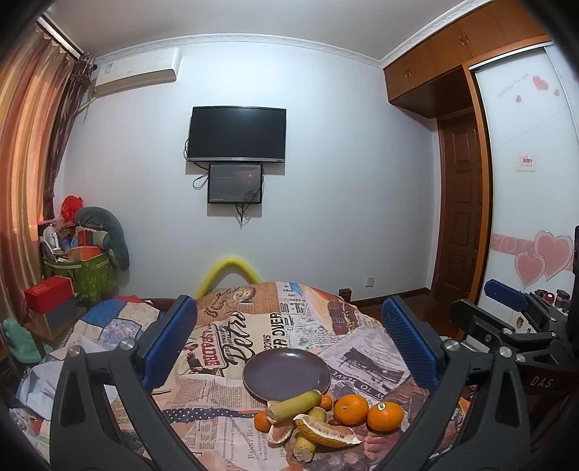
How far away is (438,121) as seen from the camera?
6.076 feet

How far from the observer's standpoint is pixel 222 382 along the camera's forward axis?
38.4 centimetres

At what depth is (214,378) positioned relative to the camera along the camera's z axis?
389 mm

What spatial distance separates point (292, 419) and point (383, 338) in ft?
1.41

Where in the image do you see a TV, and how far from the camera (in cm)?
(237,133), 148.0 cm

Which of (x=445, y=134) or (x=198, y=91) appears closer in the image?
(x=198, y=91)

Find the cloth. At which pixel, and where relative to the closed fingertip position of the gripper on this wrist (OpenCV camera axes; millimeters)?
(232,326), offset (-180, 252, 501)

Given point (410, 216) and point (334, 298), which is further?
point (410, 216)

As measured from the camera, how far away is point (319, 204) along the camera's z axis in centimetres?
177.7

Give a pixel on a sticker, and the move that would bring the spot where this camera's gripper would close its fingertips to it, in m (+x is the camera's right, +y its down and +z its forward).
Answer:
[381,406], offset (0.155, 0.259, 0.140)

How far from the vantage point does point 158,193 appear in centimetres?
146.6

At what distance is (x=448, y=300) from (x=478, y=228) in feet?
2.72

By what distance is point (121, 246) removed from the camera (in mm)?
1337

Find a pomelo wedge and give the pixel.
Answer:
(326,431)

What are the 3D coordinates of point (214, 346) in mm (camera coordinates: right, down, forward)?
(-203, 301, 517)

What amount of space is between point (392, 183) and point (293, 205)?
0.99 metres

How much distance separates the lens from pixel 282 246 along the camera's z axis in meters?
1.75

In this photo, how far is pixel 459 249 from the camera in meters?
1.75

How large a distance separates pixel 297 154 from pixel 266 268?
93.2cm

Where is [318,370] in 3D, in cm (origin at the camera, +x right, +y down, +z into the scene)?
(6.7, 31.9, 44.6)

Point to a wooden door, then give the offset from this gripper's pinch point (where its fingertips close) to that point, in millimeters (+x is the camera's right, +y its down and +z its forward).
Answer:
[460, 213], offset (1688, -236, 1607)

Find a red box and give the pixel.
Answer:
(49, 299)

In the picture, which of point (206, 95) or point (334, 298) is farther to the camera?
point (206, 95)
